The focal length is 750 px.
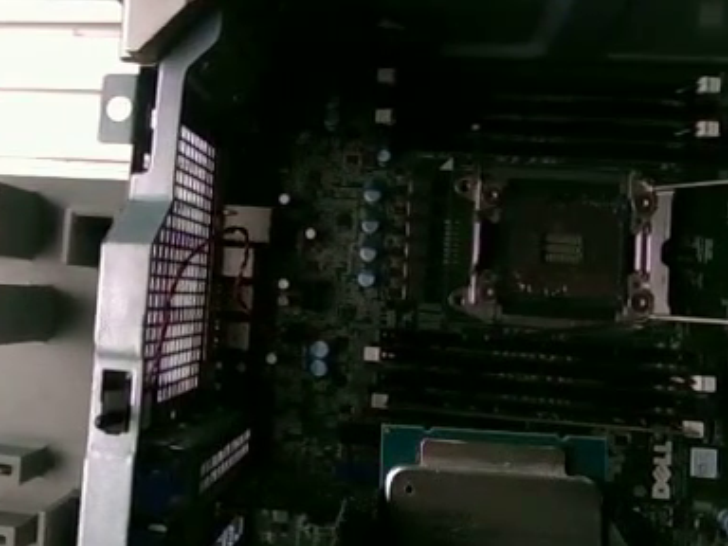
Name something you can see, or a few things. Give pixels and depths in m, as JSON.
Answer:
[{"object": "cpu", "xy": [490, 537], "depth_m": 0.152}]

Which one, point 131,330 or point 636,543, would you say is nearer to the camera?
point 636,543

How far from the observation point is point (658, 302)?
345 millimetres

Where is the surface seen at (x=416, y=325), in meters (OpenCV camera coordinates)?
(0.024, 0.025, 0.363)

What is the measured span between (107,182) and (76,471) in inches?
6.07

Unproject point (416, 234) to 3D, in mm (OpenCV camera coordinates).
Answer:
(24, -19, 362)

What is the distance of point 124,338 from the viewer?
227 mm

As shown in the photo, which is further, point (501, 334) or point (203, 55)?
point (501, 334)

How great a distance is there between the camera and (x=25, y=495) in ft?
1.28

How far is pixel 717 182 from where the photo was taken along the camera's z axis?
35.2 centimetres

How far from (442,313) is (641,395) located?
96 millimetres

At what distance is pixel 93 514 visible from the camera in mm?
226

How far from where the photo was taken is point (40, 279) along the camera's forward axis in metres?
0.40

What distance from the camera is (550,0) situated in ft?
0.95

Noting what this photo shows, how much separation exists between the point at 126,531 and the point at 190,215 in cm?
12.8

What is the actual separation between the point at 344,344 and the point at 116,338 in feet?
0.51

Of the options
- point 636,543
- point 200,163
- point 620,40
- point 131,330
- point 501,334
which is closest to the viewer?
point 636,543

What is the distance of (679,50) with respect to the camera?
345 mm
